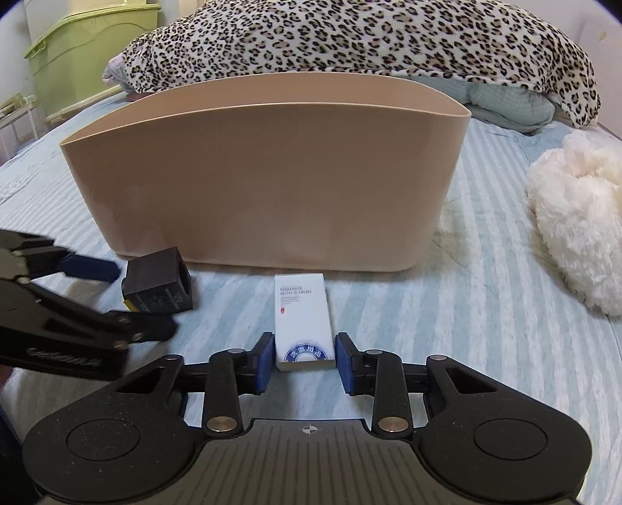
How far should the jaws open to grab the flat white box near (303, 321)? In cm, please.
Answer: 2.8
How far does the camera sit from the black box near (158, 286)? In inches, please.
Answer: 6.4
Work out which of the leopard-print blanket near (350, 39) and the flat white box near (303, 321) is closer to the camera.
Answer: flat white box
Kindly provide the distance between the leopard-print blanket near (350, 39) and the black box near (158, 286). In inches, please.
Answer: 26.0
